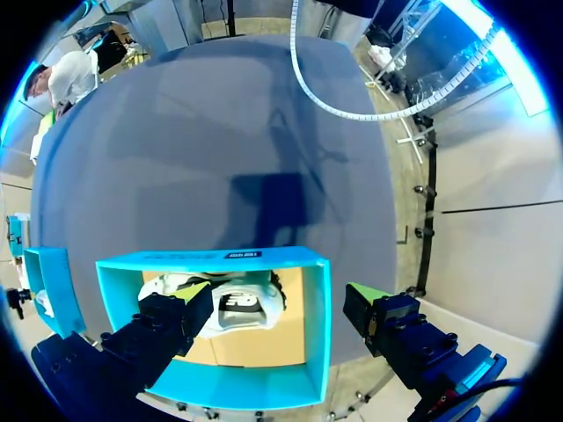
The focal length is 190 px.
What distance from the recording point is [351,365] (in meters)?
1.01

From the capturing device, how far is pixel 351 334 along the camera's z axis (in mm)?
357

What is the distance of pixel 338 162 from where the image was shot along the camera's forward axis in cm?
37.5

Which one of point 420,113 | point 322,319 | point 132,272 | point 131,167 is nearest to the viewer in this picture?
point 322,319

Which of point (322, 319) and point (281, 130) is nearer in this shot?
point (322, 319)

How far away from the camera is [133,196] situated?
1.085ft

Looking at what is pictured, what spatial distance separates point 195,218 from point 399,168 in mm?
1496

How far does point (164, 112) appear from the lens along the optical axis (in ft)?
1.14

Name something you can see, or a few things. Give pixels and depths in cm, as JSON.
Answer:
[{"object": "shoe", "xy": [233, 303], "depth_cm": 29.3}]

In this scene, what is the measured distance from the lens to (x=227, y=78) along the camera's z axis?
36.5 cm

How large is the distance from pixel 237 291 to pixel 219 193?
0.19 m

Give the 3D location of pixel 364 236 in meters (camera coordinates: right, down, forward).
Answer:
(0.182, 0.047, 0.372)

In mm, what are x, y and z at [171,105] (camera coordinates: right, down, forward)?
(-272, -277, 349)

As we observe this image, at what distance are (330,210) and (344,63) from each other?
0.46m

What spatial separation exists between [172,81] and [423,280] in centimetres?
192.0

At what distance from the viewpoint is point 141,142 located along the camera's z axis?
338 millimetres

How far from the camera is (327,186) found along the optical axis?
370mm

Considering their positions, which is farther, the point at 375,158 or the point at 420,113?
the point at 420,113
